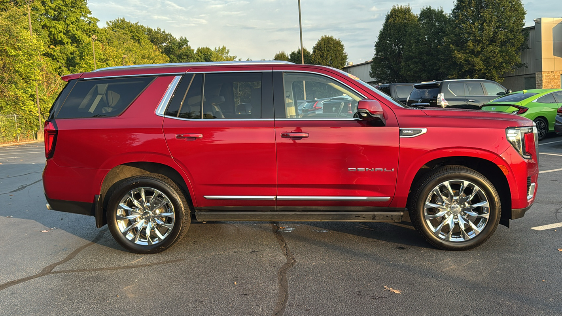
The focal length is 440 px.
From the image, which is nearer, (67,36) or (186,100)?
(186,100)

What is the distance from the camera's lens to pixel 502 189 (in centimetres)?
454

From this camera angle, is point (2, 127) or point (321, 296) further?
point (2, 127)

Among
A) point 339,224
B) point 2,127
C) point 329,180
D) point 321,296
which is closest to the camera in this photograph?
point 321,296

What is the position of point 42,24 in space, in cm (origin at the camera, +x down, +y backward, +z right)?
(-1275, -4170, -2279)

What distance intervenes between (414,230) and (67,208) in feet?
13.0

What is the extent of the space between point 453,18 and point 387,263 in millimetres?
38202

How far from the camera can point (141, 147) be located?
176 inches

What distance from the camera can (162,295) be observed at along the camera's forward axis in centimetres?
359

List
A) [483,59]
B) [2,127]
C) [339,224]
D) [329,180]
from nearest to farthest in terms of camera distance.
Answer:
[329,180]
[339,224]
[2,127]
[483,59]

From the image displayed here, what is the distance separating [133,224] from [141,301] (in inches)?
50.7

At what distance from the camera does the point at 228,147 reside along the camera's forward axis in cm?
437

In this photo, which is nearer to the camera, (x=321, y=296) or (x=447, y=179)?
(x=321, y=296)

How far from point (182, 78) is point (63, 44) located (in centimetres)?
4526

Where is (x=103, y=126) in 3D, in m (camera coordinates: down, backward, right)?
(-0.32, -4.51, -1.83)

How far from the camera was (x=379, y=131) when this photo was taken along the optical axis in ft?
14.1

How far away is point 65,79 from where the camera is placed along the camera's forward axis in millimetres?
4676

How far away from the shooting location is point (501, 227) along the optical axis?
531cm

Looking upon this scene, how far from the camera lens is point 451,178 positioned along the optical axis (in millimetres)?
4362

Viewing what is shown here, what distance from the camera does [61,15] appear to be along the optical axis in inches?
1688

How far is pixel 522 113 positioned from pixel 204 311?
11.8m

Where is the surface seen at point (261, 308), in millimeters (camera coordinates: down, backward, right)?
(1133, -3325, -147)

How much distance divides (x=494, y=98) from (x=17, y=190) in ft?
47.5
